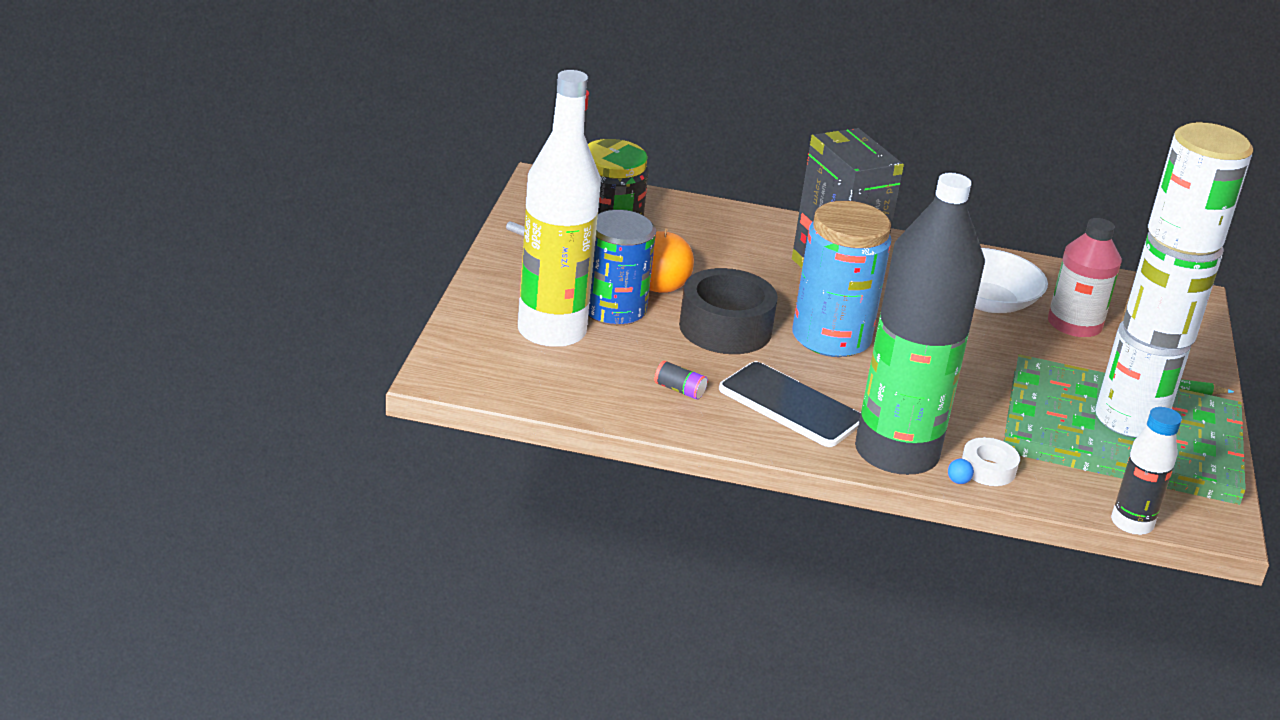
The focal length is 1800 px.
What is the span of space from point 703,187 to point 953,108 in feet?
2.509

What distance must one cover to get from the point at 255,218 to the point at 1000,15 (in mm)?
2140

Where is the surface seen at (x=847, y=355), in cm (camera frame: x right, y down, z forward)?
(22.8, -0.5, 198.3)

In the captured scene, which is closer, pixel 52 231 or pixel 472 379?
pixel 472 379

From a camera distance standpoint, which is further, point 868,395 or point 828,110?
point 828,110

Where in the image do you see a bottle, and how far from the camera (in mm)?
[560, 226], 1872 mm

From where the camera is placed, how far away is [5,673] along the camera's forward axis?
233.8 cm

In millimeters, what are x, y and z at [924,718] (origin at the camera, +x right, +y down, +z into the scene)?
(384, 484, 2431)

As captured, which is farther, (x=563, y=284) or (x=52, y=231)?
(x=52, y=231)

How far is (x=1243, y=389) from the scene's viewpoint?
126.35 inches

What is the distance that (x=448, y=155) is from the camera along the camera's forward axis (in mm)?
3670

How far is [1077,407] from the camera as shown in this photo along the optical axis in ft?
6.277

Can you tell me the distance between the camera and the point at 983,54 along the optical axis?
4381mm

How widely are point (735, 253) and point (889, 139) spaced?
185.5 centimetres

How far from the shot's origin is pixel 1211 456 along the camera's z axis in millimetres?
1860

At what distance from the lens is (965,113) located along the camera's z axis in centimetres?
408.3

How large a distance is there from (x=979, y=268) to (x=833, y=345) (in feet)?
0.978

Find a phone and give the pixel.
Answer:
(792, 403)

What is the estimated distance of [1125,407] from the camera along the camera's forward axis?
1.856 metres
